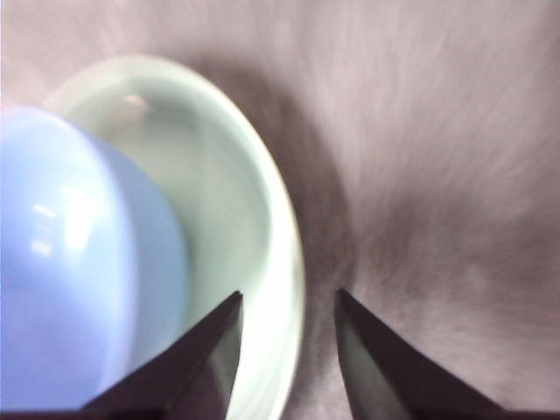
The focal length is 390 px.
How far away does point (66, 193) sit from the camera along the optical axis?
0.181 meters

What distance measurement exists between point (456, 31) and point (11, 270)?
0.740 feet

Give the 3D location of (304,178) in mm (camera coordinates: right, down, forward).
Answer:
(7, -12, 162)

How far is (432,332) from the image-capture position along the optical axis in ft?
0.441

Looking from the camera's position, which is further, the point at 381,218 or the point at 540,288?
the point at 381,218

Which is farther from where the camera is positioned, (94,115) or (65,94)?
(65,94)

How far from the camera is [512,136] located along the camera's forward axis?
128mm

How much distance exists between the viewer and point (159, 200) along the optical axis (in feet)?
0.518

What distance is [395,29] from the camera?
149 mm

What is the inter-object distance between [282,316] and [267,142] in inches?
2.90

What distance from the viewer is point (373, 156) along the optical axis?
0.149 metres

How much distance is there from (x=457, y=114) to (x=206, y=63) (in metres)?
0.118

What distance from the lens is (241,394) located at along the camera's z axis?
15.7 cm

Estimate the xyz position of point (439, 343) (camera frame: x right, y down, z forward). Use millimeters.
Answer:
(51, 45, 133)

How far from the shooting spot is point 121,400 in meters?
0.069

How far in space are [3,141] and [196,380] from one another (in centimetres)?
14.2

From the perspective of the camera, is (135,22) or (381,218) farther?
(135,22)
